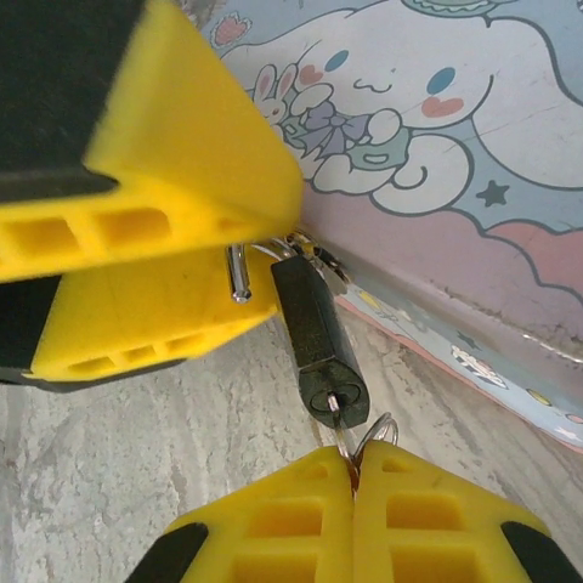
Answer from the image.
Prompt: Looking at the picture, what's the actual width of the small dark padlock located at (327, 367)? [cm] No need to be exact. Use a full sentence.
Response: To grasp the small dark padlock located at (327, 367), the gripper must open about 1 cm.

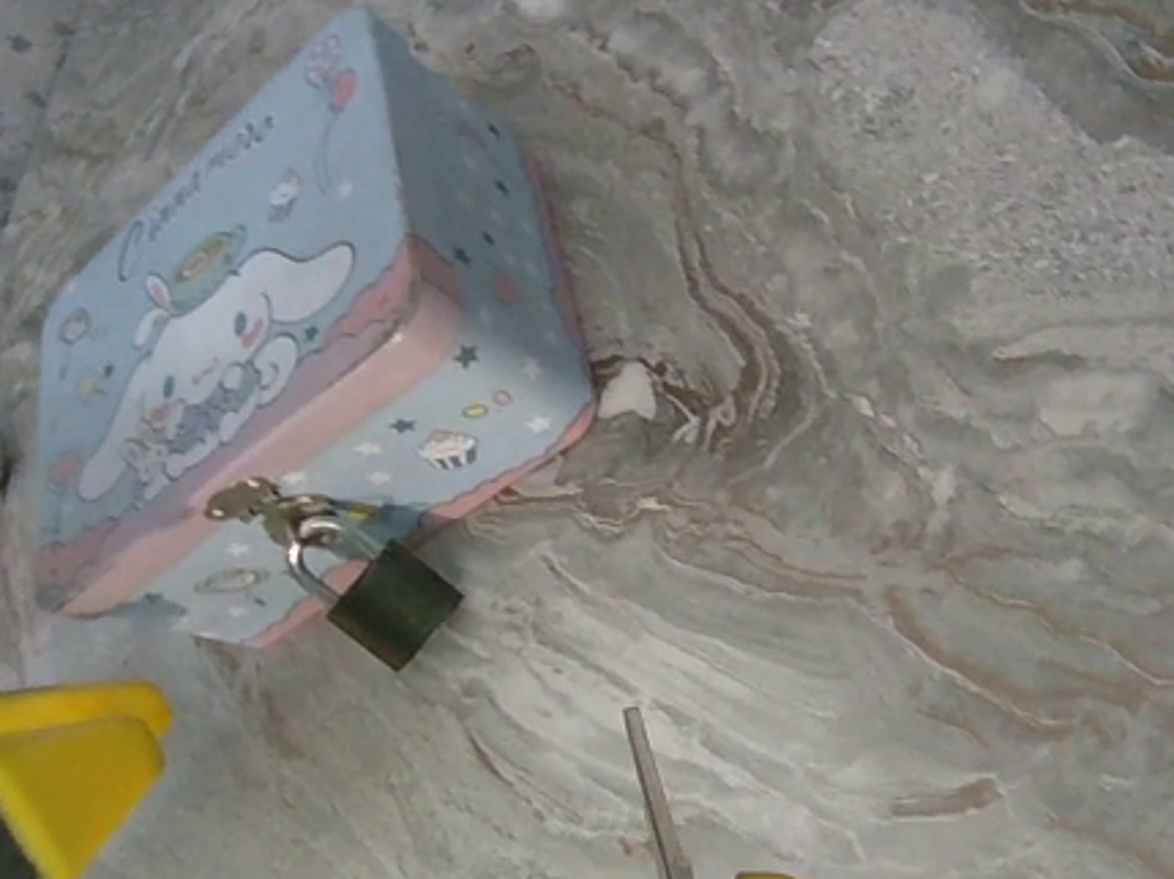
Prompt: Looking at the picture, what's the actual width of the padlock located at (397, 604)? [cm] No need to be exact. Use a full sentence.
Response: To grasp the padlock located at (397, 604), the gripper must open about 3 cm.

